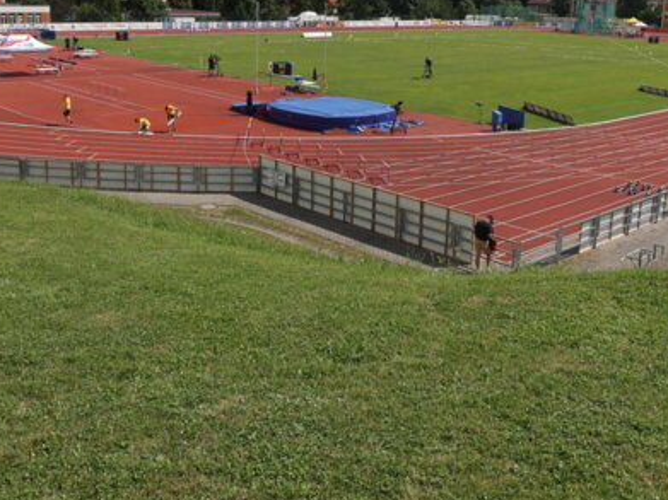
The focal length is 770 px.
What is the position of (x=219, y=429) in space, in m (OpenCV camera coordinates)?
(-1.31, 1.97, 9.30)

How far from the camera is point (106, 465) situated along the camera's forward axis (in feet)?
28.3

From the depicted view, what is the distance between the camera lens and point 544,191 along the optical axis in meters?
30.1

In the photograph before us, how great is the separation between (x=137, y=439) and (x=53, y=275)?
5.83 m

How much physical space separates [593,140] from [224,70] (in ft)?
110

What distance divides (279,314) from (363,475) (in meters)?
4.44

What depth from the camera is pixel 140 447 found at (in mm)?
8936

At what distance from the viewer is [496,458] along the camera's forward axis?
865 cm

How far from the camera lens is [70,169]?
27337mm

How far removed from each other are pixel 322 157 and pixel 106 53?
45.8 meters

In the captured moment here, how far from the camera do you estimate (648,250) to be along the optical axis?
862 inches

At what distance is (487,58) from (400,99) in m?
30.9

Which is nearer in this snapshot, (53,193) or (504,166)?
(53,193)

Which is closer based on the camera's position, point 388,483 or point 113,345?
point 388,483

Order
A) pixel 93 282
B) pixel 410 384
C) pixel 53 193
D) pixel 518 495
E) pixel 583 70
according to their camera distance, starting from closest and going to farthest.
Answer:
1. pixel 518 495
2. pixel 410 384
3. pixel 93 282
4. pixel 53 193
5. pixel 583 70

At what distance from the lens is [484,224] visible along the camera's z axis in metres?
20.7

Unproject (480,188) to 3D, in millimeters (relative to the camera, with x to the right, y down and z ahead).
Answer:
(5749, -2544, 30274)

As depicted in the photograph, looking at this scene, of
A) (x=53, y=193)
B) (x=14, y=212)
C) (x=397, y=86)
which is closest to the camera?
(x=14, y=212)

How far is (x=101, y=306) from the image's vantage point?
12733 millimetres

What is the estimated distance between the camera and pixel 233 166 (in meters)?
27.9

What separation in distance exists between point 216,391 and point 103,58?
6389 centimetres

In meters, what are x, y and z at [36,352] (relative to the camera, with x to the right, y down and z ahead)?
(-4.13, 1.34, 11.14)

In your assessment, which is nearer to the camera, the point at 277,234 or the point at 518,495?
the point at 518,495
